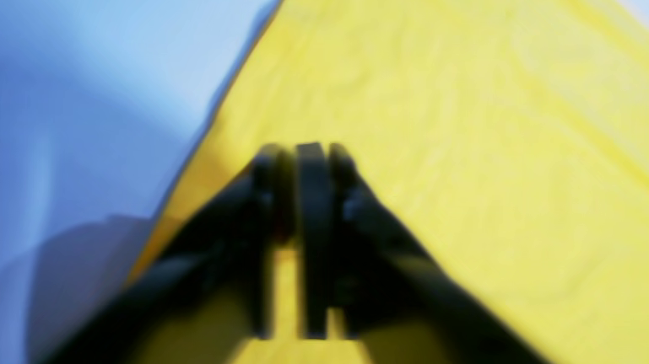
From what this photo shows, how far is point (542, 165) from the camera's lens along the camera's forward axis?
290mm

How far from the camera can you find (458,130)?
0.871 feet

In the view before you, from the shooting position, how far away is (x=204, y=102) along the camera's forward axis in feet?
0.66

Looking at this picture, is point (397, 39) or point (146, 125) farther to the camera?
point (397, 39)

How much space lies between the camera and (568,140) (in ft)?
1.01

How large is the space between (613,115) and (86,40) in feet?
1.12

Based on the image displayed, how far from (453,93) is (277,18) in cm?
11.2

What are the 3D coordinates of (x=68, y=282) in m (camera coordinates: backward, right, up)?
(-0.158, -0.091, -0.036)

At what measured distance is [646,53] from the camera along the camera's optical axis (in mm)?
386

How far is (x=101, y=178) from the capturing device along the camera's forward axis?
174 millimetres

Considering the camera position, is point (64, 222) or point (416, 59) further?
point (416, 59)

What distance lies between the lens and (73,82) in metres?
0.18

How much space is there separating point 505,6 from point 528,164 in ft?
0.38

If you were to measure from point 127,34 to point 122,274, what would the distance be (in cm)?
10.3

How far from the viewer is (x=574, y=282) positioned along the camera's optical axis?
0.27 m

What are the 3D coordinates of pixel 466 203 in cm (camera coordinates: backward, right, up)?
(-25.2, 7.6, -1.2)

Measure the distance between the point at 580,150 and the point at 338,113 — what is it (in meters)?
0.18

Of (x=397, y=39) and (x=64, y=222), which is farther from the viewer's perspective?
(x=397, y=39)

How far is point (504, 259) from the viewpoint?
0.25m

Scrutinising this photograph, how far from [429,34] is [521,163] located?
0.09m

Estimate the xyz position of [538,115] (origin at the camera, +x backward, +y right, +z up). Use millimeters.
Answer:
(-300, 136, 42)
